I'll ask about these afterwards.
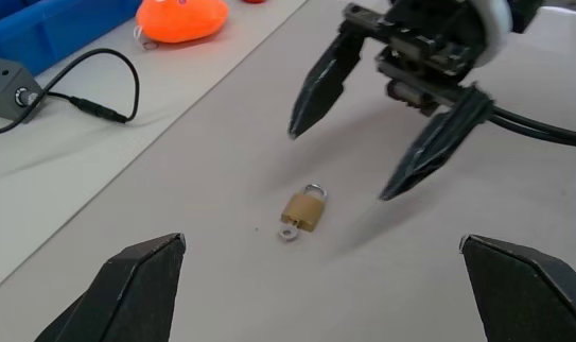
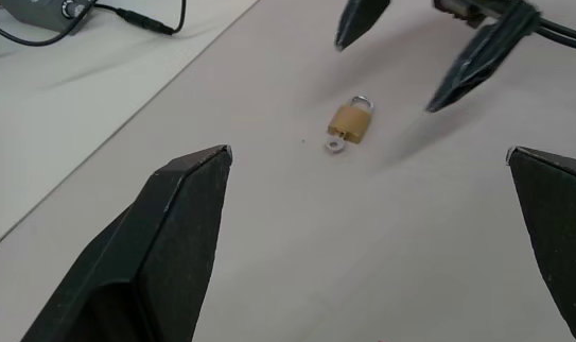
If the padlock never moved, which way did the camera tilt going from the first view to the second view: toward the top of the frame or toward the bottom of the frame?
toward the bottom of the frame

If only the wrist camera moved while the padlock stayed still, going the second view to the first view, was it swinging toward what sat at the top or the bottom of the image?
the top

